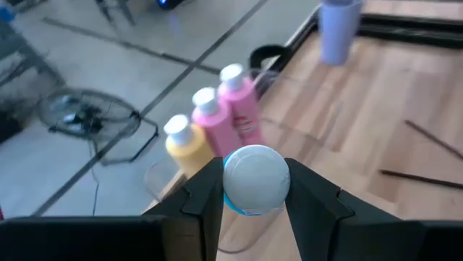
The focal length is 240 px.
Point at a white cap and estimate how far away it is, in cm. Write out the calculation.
Position in the image: (255, 177)
Edge pixels: (256, 145), (256, 215)
Size in pixels = 215 - 145 = 70 px
Actual size ≈ 2.7 cm
Distance = focal length · actual size / size in pixels = 240 · 2.7 / 70 = 9.3 cm
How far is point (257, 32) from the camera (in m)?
2.327
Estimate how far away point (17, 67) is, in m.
2.327
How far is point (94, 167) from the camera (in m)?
1.629
